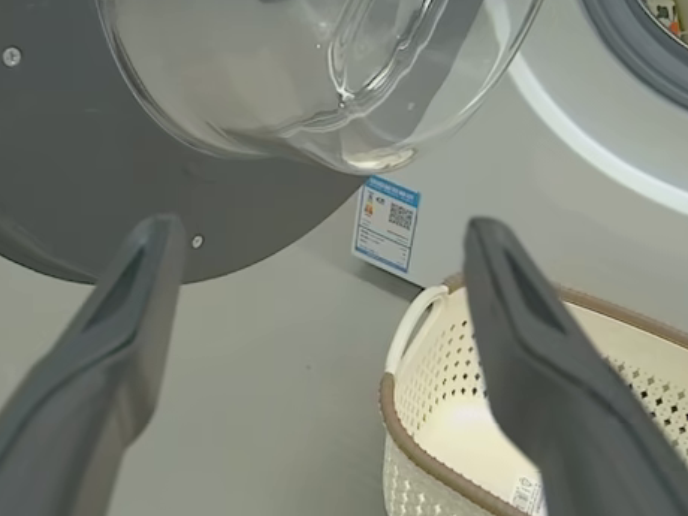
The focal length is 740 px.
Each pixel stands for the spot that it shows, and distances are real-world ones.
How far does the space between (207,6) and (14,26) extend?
74 millimetres

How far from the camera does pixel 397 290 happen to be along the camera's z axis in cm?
85.6

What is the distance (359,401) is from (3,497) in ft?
2.219

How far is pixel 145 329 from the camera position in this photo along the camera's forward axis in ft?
0.299

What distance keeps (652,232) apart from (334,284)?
35.6 cm

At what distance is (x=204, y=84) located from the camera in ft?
1.030

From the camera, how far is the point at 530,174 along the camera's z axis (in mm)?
662

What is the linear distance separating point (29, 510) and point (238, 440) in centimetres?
63.8

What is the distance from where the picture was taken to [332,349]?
780 mm

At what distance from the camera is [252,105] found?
1.044 ft

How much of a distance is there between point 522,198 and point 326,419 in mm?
274

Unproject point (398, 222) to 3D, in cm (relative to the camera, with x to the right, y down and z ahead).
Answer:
(5.7, -3.8, 78.2)

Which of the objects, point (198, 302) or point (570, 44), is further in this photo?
point (198, 302)

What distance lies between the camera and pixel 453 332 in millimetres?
677

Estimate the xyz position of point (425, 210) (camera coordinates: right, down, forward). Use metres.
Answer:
(0.083, -0.049, 0.751)

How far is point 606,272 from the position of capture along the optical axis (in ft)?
2.229

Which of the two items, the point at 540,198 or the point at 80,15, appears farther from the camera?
the point at 540,198

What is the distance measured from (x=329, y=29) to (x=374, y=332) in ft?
1.769

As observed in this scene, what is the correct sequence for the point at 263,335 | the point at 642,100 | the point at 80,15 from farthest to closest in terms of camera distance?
the point at 263,335, the point at 642,100, the point at 80,15

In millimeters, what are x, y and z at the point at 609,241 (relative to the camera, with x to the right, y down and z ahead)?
(233, -15, 659)

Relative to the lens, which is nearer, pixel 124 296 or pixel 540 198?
pixel 124 296

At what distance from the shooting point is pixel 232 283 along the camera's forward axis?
84.2 centimetres

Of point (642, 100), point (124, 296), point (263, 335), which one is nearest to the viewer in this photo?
point (124, 296)
